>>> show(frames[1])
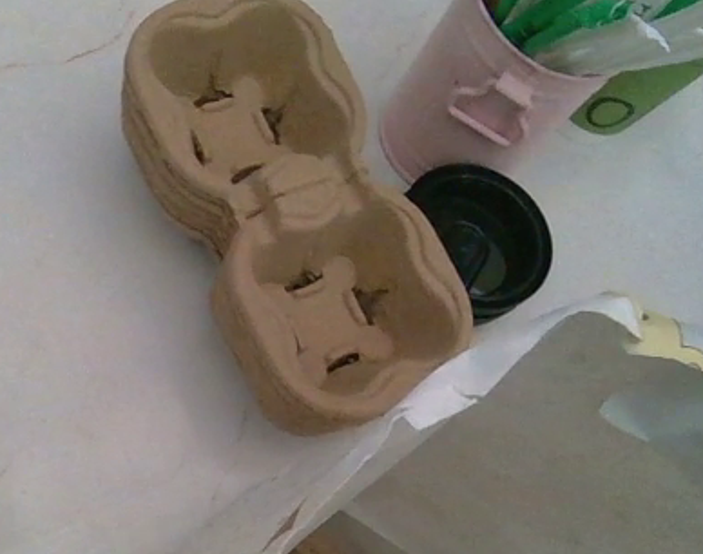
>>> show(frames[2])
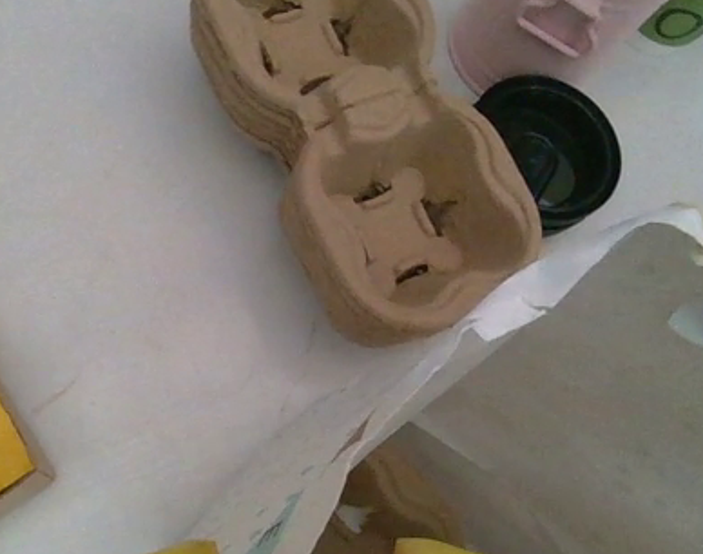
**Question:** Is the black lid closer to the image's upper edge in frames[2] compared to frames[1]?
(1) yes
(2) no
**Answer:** (1) yes

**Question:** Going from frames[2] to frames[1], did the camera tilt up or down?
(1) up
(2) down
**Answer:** (1) up

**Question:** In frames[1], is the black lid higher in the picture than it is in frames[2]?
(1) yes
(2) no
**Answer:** (2) no

